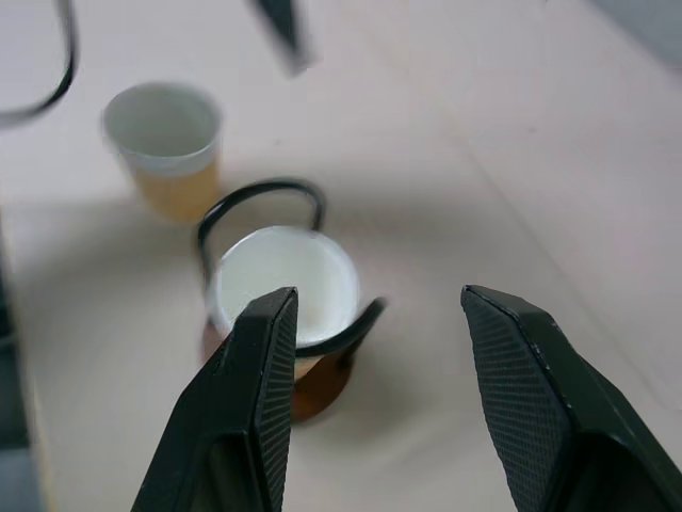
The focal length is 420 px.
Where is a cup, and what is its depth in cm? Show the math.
Location: (162, 127)
Edges: (139, 84), (211, 205)
Apparent size = √((211 − 139)² + (205 − 84)²) = 141 px
Actual size ≈ 9.3 cm
Distance = focal length × actual size / apparent size = 420 × 9.3 / 141 = 27.7 cm
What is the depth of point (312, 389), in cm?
27.7
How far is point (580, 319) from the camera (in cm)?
34.8
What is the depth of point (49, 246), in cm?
30.5
